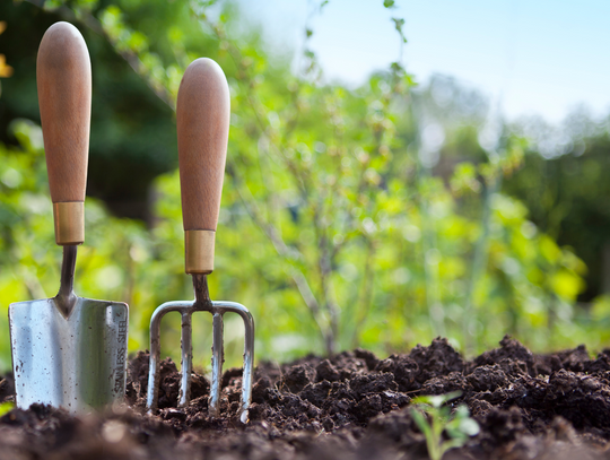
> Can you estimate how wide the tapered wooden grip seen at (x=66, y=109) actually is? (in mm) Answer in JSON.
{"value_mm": 34}
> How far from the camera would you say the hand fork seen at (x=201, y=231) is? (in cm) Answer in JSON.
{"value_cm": 43.5}
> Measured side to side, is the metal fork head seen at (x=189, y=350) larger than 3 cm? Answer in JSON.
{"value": true}
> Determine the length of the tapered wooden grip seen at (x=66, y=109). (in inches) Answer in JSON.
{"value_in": 4.8}
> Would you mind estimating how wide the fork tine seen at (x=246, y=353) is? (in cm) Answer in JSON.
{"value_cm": 0.6}
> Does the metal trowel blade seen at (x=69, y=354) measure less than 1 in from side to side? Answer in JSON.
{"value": false}
